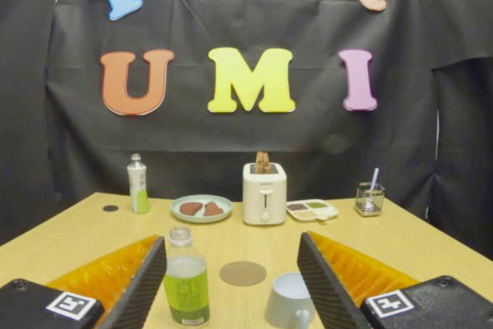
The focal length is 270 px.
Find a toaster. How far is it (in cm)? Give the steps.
Position in the image: (262, 185)
Endpoints: (243, 193), (286, 193)
Span in the image = 286 - 243 = 43 px
Physical span ~ 12.4 cm
Depth = focal length * physical span / span in the image = 270 * 12.4 / 43 = 77.9 cm
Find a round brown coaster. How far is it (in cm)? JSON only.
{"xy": [239, 273], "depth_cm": 47.8}
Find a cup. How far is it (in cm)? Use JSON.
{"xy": [291, 311], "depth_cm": 29.6}
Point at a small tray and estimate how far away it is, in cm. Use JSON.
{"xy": [310, 210], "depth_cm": 81.9}
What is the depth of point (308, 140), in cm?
107.5
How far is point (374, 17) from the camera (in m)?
1.07
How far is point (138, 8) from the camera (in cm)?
104.7
